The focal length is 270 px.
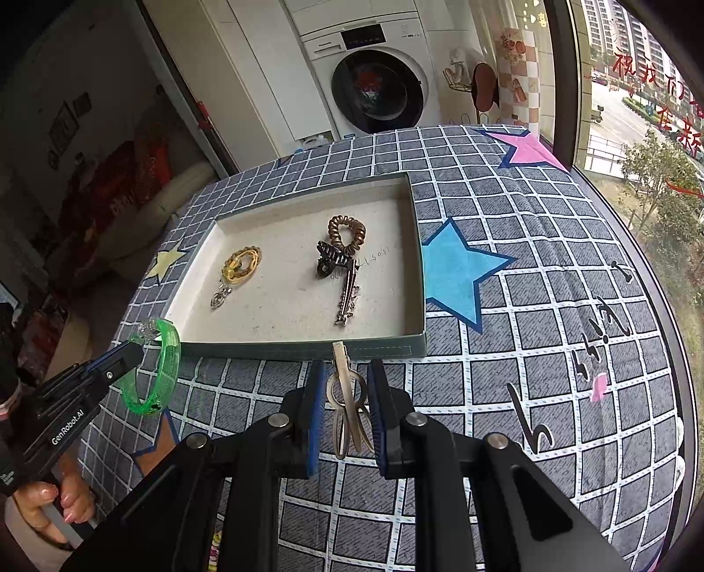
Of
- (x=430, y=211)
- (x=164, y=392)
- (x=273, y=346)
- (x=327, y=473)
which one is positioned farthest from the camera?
(x=430, y=211)

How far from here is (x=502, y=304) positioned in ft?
0.64

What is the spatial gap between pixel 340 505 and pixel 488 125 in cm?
59.3

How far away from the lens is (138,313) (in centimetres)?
36.7

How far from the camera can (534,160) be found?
29.4 cm

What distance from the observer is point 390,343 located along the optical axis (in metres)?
0.18

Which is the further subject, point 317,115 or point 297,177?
point 317,115

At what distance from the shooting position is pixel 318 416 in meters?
0.08

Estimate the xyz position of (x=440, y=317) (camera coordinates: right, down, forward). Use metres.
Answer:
(0.077, 0.013, 0.208)

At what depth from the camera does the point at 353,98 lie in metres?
1.09

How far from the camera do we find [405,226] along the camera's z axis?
27.6cm

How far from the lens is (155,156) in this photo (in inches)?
47.96

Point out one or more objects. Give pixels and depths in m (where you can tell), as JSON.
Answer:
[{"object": "bangle", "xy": [168, 364]}, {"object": "beige metal hair clip", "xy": [340, 364], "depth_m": 0.129}]

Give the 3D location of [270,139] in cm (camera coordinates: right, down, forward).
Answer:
(-35.2, -76.0, 108.3)

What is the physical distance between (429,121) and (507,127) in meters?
1.04

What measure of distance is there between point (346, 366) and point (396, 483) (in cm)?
9.7

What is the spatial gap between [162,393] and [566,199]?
1.470 ft

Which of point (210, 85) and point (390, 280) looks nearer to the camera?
point (390, 280)
